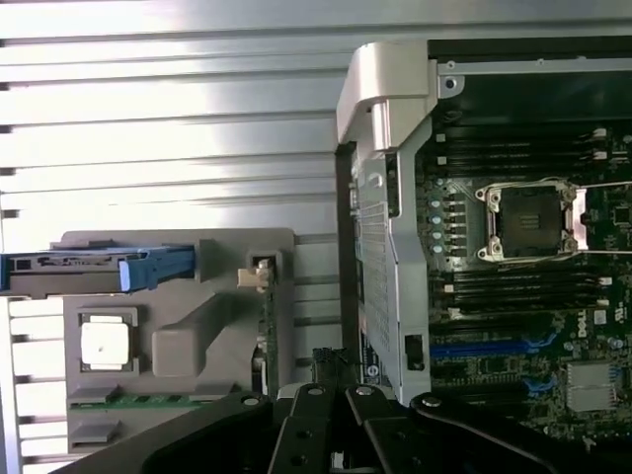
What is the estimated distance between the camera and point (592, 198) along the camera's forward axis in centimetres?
36.3

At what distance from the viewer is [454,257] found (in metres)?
0.361

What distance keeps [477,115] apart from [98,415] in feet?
1.451

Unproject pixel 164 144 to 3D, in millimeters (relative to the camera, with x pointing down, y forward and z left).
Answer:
(-93, 371, 145)

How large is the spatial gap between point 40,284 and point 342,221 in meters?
0.234

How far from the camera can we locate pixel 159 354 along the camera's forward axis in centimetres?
23.0

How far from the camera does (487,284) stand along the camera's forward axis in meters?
0.361

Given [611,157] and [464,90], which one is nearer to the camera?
[464,90]

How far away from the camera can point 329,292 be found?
1.244 ft

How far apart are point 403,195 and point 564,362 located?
27.7cm

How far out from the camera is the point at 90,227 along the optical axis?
0.371 meters

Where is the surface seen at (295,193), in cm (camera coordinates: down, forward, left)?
(-4.7, 37.6, 1.9)

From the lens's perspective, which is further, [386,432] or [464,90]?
[464,90]

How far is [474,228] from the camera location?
1.183ft

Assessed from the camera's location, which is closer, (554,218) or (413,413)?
(413,413)

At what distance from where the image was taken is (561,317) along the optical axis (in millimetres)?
366

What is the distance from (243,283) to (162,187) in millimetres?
177

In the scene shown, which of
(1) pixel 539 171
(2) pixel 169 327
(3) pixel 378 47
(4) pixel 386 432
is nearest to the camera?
(4) pixel 386 432

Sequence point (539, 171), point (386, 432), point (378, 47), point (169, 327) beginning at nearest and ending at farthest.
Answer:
point (386, 432) → point (378, 47) → point (169, 327) → point (539, 171)

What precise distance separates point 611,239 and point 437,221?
0.560 feet

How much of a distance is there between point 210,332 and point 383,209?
14.8 cm

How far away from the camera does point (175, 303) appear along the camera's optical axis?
36.9 cm

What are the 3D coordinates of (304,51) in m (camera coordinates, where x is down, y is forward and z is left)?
(-0.182, 0.370, 0.010)
